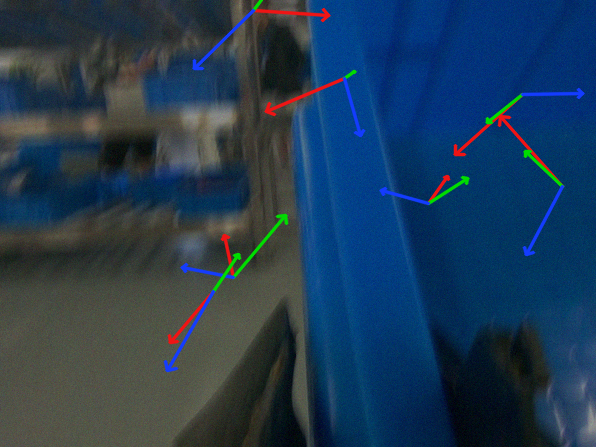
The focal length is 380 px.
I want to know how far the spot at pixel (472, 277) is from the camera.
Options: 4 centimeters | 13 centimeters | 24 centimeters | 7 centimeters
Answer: 24 centimeters
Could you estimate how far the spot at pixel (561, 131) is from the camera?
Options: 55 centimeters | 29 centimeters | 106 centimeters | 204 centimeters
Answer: 29 centimeters
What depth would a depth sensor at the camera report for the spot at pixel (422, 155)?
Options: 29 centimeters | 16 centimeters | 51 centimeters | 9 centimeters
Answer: 29 centimeters
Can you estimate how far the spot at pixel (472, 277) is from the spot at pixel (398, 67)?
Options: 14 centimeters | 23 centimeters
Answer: 14 centimeters
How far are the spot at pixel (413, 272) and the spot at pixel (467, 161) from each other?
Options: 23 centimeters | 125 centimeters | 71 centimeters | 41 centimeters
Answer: 23 centimeters
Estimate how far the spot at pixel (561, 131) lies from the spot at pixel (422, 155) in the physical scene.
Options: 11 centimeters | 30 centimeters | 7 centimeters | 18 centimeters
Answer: 11 centimeters
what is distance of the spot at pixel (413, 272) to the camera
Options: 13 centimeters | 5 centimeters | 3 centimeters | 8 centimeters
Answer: 8 centimeters
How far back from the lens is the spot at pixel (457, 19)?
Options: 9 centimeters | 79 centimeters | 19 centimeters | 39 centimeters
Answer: 19 centimeters
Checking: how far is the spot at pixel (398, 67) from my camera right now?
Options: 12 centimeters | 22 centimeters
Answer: 22 centimeters
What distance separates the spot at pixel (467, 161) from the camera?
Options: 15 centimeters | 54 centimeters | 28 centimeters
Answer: 28 centimeters
